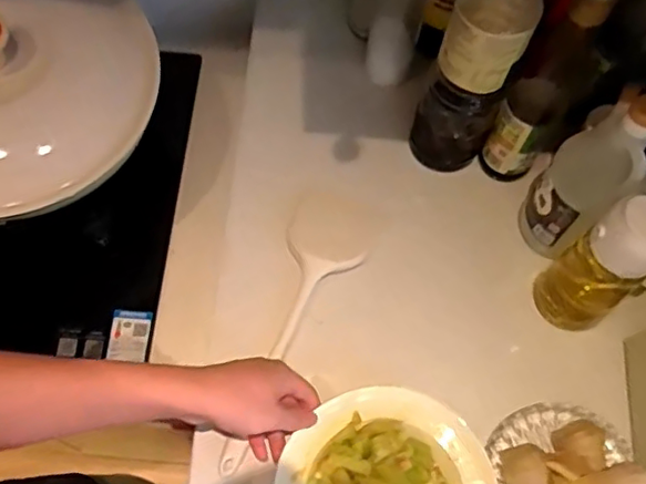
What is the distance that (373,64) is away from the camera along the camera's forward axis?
80.3cm

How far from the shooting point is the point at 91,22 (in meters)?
0.726

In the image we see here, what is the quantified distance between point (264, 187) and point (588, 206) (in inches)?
13.94

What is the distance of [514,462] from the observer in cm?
61.2

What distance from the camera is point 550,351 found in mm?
824

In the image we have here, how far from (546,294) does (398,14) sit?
34.4cm

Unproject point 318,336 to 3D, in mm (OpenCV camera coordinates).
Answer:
(-5, 98, 674)

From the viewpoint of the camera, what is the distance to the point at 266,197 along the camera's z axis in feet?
2.548

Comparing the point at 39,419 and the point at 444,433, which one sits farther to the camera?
the point at 444,433

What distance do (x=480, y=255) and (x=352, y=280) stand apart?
20.6 cm

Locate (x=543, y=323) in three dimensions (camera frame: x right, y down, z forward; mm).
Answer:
(273, 104, 826)

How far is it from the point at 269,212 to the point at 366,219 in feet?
0.382

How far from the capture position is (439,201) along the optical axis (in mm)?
808

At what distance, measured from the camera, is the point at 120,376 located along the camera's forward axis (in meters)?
0.485

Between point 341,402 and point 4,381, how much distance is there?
0.292 meters

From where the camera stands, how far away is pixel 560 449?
0.610 m

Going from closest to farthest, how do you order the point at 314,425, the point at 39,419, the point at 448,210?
the point at 39,419, the point at 314,425, the point at 448,210

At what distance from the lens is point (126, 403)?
1.600 ft

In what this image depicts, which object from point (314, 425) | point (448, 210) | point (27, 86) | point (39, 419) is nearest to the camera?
point (39, 419)

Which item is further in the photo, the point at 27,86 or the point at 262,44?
the point at 262,44

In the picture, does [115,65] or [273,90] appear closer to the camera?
[115,65]

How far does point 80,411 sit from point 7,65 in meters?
0.382

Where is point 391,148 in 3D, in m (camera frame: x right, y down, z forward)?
(0.079, -0.106, 0.786)
